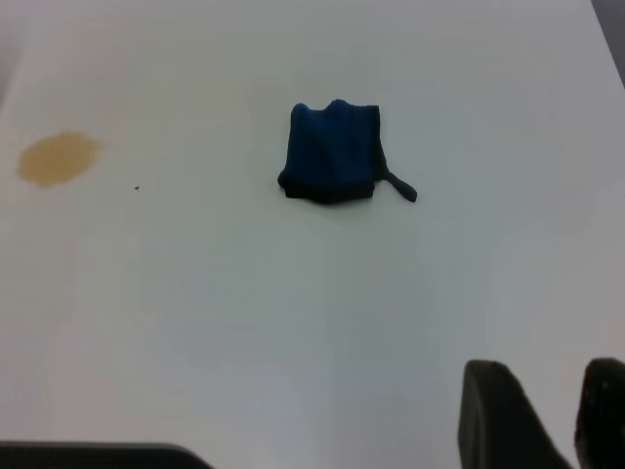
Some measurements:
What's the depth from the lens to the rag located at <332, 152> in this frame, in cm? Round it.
around 59 centimetres
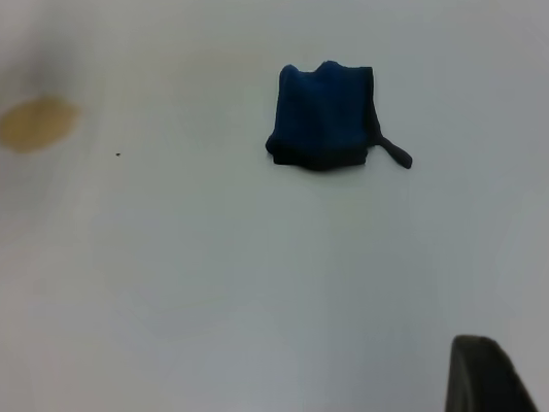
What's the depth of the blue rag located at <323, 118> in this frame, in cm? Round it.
around 59 centimetres
